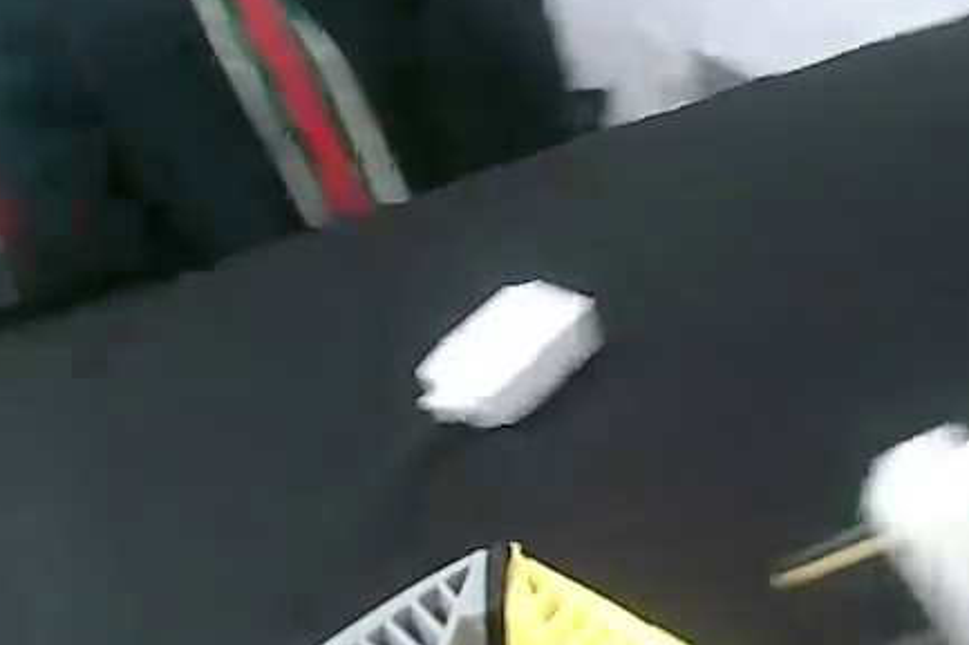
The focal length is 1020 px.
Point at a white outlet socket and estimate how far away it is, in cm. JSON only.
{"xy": [511, 354], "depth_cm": 31.6}
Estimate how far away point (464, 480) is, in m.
0.303
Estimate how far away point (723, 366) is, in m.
0.318
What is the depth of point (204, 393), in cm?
36.2
